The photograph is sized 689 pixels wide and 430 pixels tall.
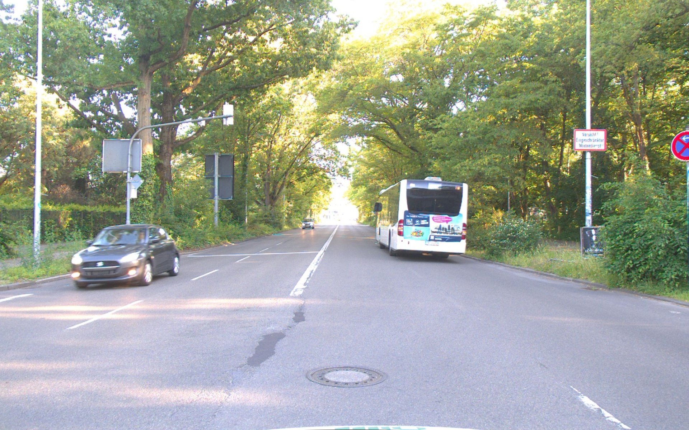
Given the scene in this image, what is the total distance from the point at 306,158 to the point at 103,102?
49524 mm

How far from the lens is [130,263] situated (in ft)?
46.9

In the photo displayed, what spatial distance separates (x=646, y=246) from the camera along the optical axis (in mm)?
12703

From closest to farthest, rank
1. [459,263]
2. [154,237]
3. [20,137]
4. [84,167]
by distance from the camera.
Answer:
[154,237], [459,263], [20,137], [84,167]

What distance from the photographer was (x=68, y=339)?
748cm

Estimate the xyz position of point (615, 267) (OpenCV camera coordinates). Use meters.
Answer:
(6.27, 1.26, 13.67)

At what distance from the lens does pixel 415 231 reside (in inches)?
806

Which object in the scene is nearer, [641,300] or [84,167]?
[641,300]

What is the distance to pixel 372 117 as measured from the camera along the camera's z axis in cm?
4013

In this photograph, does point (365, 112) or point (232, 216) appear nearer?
point (365, 112)

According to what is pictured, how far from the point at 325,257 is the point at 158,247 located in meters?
7.81

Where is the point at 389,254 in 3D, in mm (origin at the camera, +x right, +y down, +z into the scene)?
(1649, 1740, 24283)

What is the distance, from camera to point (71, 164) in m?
45.5

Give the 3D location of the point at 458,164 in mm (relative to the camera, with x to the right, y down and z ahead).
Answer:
(4906, -2028, 26261)

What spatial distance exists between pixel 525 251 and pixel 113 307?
15.2m

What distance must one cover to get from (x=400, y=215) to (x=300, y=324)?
12698mm

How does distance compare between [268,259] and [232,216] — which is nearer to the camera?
[268,259]

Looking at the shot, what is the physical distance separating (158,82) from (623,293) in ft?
87.0

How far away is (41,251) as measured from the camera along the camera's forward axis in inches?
659

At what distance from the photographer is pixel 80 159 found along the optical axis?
161ft

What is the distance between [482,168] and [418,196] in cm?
665

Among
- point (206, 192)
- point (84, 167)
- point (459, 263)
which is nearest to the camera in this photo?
point (459, 263)

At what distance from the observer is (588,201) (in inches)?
1465
